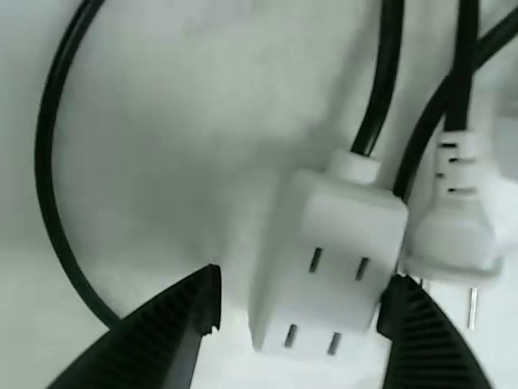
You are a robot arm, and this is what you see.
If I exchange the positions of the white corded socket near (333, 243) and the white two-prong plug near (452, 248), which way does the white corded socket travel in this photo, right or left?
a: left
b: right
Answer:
b
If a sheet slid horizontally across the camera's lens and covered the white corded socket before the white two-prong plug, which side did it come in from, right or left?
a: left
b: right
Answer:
a
